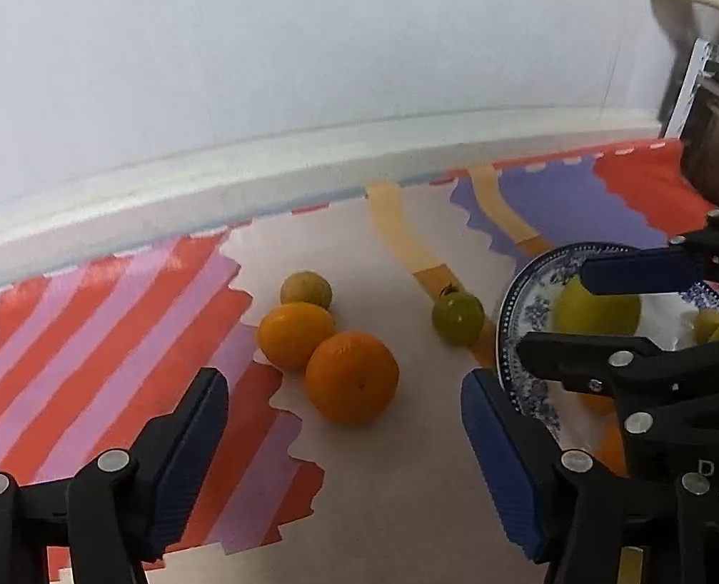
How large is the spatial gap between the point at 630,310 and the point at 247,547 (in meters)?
0.21

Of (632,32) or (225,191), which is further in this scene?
(632,32)

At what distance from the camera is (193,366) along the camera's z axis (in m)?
0.21

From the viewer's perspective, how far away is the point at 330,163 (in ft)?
0.91

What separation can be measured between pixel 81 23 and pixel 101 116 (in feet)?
0.19

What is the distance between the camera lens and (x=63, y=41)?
0.16 m

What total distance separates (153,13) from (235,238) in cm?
14.7

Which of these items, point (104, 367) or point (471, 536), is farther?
point (104, 367)

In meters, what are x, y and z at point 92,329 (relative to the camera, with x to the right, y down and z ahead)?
(-0.153, 0.024, 0.220)

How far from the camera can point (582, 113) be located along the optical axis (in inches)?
14.25

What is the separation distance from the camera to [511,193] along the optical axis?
0.33 meters

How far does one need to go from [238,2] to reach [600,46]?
0.32 metres

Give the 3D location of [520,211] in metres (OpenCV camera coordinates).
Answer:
(0.125, -0.061, 0.320)

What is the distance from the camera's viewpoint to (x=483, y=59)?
0.924ft

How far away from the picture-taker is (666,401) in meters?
0.09

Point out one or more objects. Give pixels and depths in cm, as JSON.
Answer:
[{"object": "blue-and-white plate", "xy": [514, 320], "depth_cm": 23.0}, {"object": "large orange", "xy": [351, 378], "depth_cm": 17.8}, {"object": "small yellowish fruit", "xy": [305, 290], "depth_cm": 22.6}, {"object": "green fruit", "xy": [457, 317], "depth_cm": 22.0}]

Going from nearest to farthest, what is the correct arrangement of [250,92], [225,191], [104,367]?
[104,367]
[250,92]
[225,191]

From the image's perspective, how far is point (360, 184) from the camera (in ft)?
0.97
